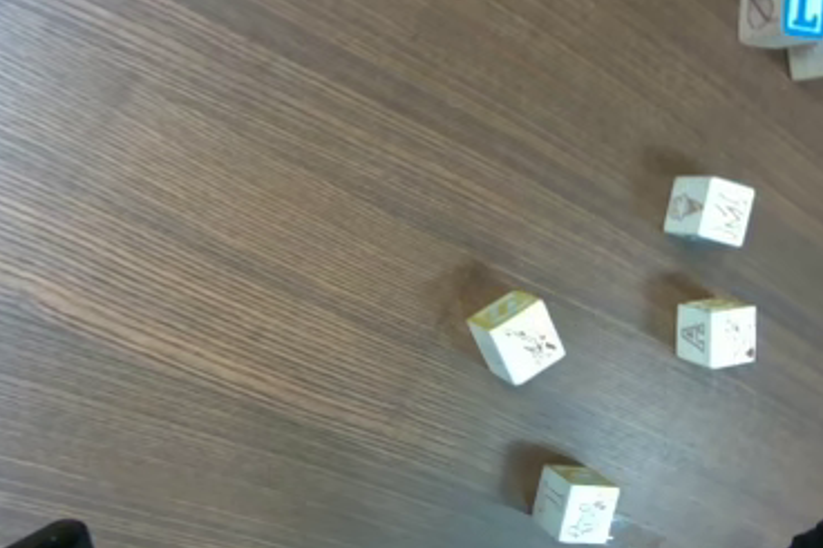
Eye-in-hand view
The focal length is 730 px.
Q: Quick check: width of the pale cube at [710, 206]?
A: 39 mm
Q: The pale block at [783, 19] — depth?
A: 361 mm
